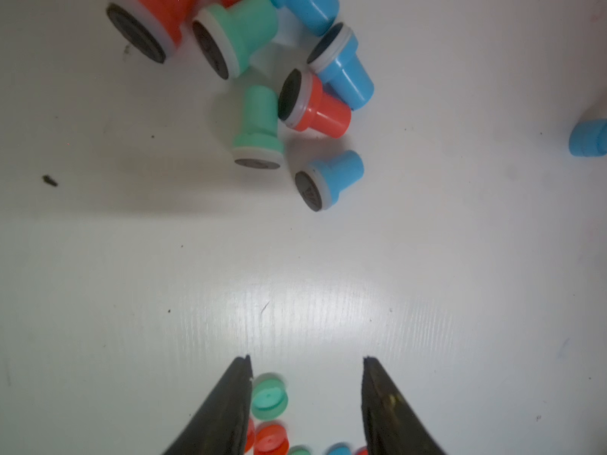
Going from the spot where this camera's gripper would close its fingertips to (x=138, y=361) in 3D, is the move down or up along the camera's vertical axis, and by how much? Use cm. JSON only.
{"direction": "down", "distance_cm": 2.6}

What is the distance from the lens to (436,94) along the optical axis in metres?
0.163

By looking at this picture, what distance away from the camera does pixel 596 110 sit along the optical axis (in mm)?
201

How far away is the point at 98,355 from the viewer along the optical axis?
0.489ft

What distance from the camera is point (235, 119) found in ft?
0.452

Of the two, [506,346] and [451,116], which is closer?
[451,116]

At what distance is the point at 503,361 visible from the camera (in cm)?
24.7

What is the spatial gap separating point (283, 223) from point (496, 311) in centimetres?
21.2

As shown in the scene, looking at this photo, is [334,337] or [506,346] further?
[506,346]

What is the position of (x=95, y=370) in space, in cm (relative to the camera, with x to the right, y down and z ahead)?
(-12.2, 7.9, 15.0)

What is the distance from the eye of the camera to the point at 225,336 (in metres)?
0.166

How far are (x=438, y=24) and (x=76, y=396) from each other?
11.82 inches

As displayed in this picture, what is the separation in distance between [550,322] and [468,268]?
0.443 ft

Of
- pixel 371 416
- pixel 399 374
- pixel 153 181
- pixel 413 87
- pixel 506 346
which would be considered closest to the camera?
pixel 371 416

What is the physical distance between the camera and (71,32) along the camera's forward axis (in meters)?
0.113

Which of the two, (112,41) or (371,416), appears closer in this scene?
(371,416)

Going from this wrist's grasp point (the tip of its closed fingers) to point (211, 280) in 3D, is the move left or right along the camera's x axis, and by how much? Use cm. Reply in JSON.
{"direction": "left", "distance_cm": 5.7}

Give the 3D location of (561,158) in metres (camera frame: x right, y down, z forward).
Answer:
(0.210, -0.053, 0.203)

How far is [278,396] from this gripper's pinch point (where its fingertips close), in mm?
112

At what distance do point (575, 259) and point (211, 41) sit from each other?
341 millimetres

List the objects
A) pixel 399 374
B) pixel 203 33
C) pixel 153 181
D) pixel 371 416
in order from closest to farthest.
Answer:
pixel 371 416 → pixel 203 33 → pixel 153 181 → pixel 399 374

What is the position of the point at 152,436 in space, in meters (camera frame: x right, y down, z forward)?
(-0.101, 0.130, 0.170)

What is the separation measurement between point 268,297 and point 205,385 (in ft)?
0.230

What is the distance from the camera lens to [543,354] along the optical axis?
261 mm

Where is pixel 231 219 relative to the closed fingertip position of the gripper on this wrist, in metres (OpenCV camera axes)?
(-0.043, -0.055, 0.054)

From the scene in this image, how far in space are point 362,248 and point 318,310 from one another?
5.1cm

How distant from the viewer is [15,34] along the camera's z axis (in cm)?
10.9
